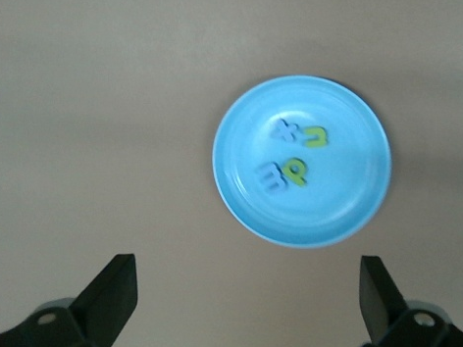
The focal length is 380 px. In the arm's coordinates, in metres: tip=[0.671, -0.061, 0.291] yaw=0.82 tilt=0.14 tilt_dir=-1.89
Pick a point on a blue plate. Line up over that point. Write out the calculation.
Blue plate: pixel (302, 153)
Spot straight below the gripper: (293, 151)
Error right in the picture ≈ 0.011 m
Error up in the picture ≈ -0.002 m
Picture right, in the arm's axes = (cos(yaw), sin(yaw)) = (cos(0.82), sin(0.82)) = (0.682, 0.731)
Picture up, in the arm's axes = (-sin(yaw), cos(yaw)) = (-0.731, 0.682)
Move = error right × picture right + error up × picture up = 0.011 × (0.682, 0.731) + (-0.002) × (-0.731, 0.682) = (0.009, 0.007) m
New position = tip + move = (0.671, -0.061) + (0.009, 0.007) = (0.680, -0.054) m
Length of the move = √(0.009² + 0.007²) = 0.011 m
Lined up already (within 0.02 m)? 0.011 < 0.02, so yes
